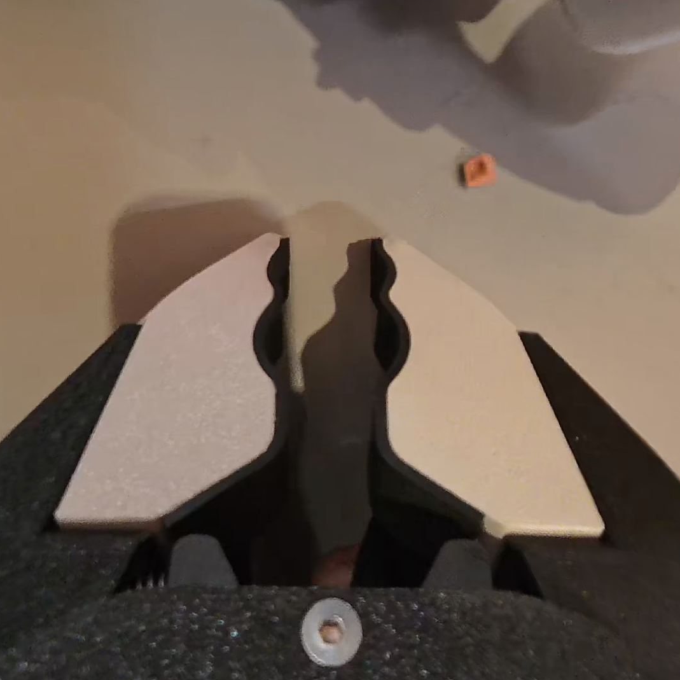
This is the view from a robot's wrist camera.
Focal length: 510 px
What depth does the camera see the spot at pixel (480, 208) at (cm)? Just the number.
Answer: 15.0
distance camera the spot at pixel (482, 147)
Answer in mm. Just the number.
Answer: 151
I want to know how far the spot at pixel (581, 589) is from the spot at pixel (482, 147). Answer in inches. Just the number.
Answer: 5.0
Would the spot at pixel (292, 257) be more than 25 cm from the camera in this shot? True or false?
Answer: False.
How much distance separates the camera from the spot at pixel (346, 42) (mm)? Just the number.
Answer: 150
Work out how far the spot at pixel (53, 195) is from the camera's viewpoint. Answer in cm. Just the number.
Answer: 14.2
